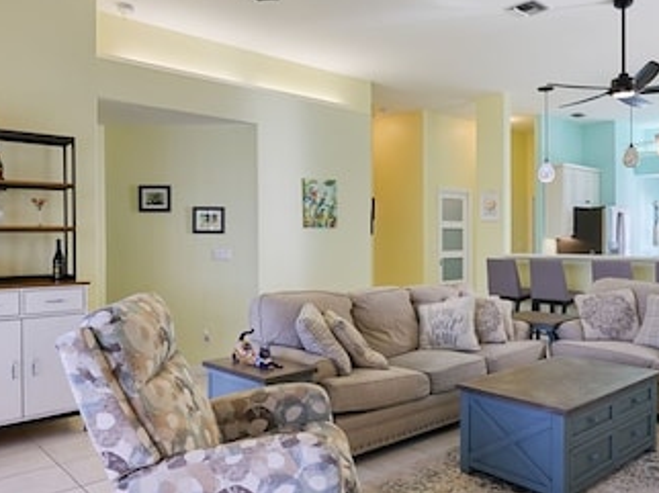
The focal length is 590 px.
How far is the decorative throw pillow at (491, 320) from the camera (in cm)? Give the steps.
Endpoints: (493, 297), (493, 344)
Real span ≈ 37.0 cm
Span in pixels = 344 − 297 = 47 px
Distance from the camera = focal length × real span ÷ span in pixels = 590 × 37.0 ÷ 47 = 464.5 cm
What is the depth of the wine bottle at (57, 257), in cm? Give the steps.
Endpoints: (58, 237), (58, 281)
Real span ≈ 30.5 cm
Span in pixels = 281 − 237 = 44 px
Distance from the camera = focal length × real span ÷ span in pixels = 590 × 30.5 ÷ 44 = 409.0 cm
